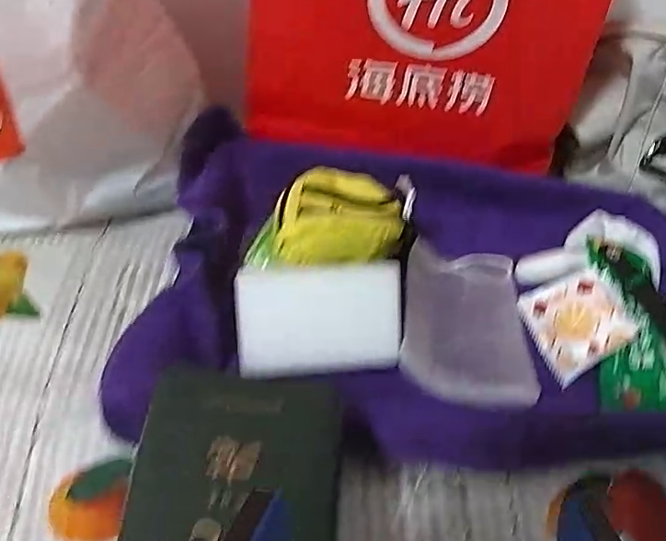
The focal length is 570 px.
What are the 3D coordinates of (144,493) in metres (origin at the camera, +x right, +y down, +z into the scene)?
(-0.069, 0.076, 0.182)

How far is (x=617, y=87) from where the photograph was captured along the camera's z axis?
0.386m

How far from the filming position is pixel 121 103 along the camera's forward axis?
0.304 metres

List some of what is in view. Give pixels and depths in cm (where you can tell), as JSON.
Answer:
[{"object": "clear mesh bag", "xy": [469, 333]}, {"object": "purple cloth", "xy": [477, 420], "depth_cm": 24.5}, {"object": "white sponge block", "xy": [317, 315], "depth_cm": 27.1}, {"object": "dark green box", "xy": [239, 494]}, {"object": "yellow pouch", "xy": [336, 218], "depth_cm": 28.2}]

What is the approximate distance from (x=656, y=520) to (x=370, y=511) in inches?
6.24

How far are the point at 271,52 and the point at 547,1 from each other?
0.177 metres

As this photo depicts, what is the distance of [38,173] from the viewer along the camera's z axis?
306mm

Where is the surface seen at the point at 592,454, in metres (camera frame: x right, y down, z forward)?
(0.136, 0.095, 0.264)

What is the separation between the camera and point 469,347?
30.7cm

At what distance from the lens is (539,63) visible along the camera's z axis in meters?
0.343

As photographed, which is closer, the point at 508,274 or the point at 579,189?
the point at 508,274

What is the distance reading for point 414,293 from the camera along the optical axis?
31.8 cm

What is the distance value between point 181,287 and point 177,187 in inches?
4.69

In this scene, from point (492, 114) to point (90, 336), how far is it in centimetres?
29.3

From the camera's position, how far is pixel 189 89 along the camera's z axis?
1.187 feet

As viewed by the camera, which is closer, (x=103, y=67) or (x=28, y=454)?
(x=28, y=454)

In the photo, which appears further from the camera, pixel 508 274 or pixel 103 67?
pixel 508 274

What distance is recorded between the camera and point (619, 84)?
15.09 inches
